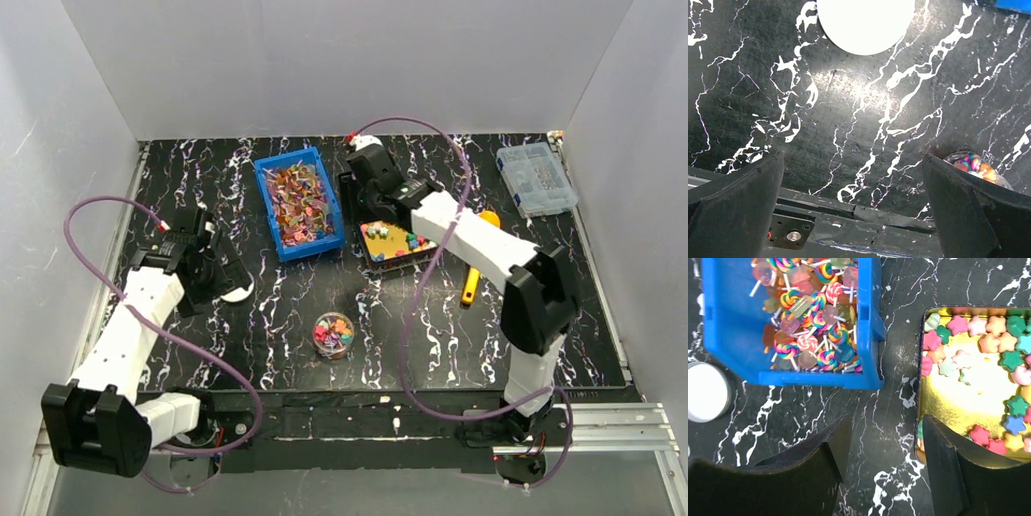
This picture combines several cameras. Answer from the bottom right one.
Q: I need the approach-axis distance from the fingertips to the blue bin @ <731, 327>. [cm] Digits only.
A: 11
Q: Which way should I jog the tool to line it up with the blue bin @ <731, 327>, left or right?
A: left
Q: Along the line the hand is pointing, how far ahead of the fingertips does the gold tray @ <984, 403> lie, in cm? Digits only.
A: 9
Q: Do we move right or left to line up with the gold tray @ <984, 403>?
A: right
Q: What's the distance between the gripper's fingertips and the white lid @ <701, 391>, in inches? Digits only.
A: 13
